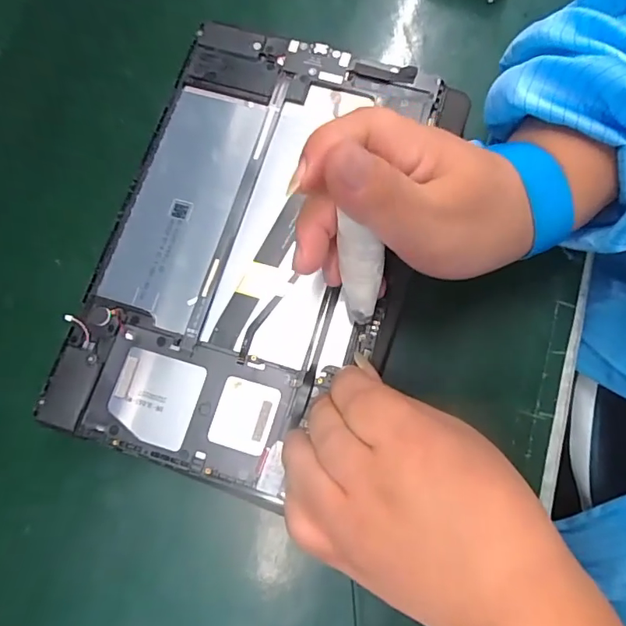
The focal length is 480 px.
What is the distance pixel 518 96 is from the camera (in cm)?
20.5

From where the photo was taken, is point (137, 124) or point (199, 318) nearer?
point (199, 318)

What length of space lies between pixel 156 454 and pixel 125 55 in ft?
0.826

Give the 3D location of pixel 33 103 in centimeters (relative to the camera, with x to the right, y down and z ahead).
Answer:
(-17.5, -13.1, 30.7)

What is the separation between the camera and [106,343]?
245 millimetres

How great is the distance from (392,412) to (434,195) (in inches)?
3.29

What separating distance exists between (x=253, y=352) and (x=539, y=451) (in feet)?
0.510

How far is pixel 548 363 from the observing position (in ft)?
0.840

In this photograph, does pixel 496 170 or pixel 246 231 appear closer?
pixel 496 170

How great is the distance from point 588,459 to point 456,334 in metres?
0.095

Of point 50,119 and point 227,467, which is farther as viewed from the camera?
point 50,119

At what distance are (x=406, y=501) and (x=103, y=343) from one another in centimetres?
16.4

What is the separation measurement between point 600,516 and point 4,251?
0.349 metres

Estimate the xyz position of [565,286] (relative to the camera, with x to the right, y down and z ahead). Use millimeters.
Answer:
(142, -15, 264)

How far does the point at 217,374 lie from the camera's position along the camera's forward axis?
24.0cm

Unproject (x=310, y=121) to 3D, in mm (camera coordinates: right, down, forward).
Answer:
(-1, -107, 268)

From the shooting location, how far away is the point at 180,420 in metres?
0.236

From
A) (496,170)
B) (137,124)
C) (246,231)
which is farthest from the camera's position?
(137,124)

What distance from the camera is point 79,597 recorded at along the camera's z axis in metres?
0.246

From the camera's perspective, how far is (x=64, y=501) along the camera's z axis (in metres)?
0.256

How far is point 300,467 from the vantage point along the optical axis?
19.8 cm

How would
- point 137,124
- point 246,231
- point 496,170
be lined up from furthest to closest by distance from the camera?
point 137,124, point 246,231, point 496,170

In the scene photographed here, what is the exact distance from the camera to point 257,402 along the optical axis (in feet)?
0.772
